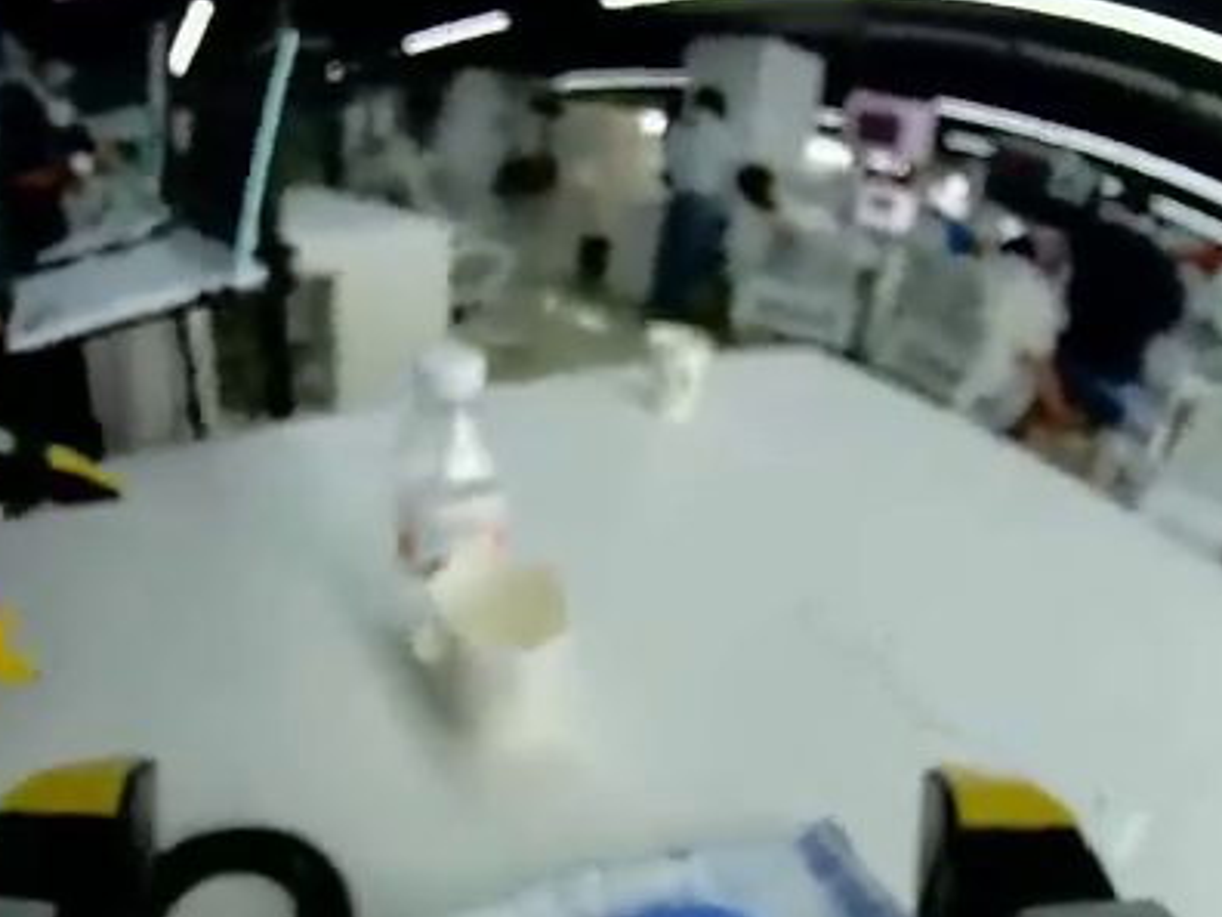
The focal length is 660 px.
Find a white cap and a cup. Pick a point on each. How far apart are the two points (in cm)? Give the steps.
White cap: pixel (452, 372), depth ~ 30.0 cm
Cup: pixel (492, 643), depth ~ 28.1 cm
Gap in the image plane ~ 12.3 cm
Depth gap = 30.0 - 28.1 = 1.9 cm
Straight-line distance = sqrt(gap in the image plane**2 + depth gap**2) = sqrt(12.3**2 + 1.9**2) = 12.4 cm
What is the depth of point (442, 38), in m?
3.885
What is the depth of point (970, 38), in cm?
301.0
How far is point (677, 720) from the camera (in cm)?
34.3
